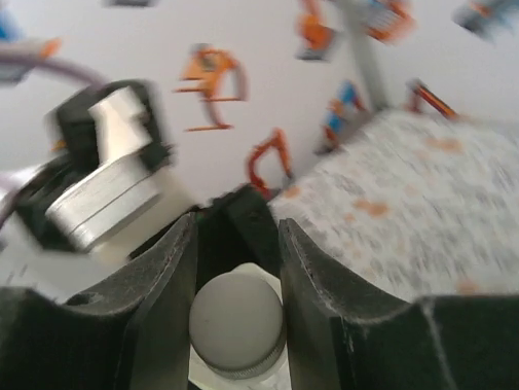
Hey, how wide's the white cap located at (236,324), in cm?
~3 cm
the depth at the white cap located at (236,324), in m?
~0.11 m
